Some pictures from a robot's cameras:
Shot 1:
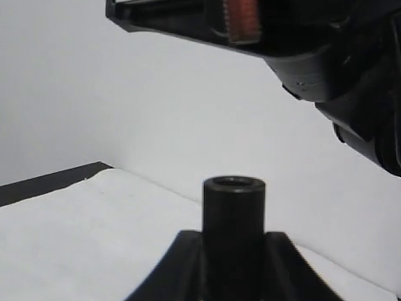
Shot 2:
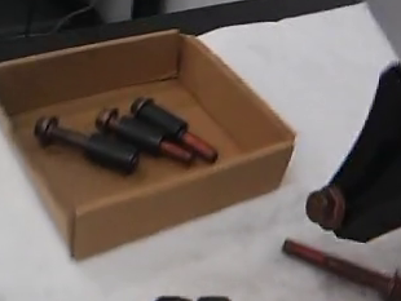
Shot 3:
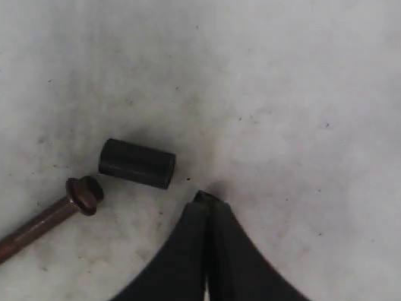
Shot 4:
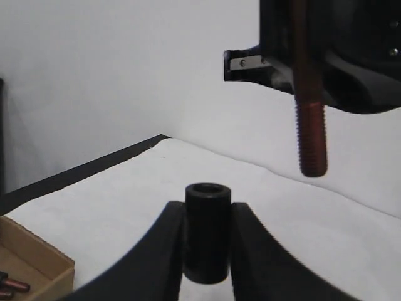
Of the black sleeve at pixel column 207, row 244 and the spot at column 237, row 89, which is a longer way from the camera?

The spot at column 237, row 89

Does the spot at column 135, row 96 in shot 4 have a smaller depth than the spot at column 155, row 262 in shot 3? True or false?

False

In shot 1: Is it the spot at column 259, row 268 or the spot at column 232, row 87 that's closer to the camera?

The spot at column 259, row 268

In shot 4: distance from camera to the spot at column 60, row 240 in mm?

~444 mm

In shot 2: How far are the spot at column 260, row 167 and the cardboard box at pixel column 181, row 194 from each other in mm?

~58 mm

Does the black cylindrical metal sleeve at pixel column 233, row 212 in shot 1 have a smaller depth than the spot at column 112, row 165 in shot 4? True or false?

True

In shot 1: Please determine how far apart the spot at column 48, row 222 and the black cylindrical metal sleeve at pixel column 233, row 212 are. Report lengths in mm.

~609 mm

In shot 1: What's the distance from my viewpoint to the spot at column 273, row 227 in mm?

~776 mm

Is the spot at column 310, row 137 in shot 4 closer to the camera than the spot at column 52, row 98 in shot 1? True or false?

True

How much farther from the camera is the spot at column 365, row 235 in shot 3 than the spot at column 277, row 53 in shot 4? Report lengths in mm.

93 mm

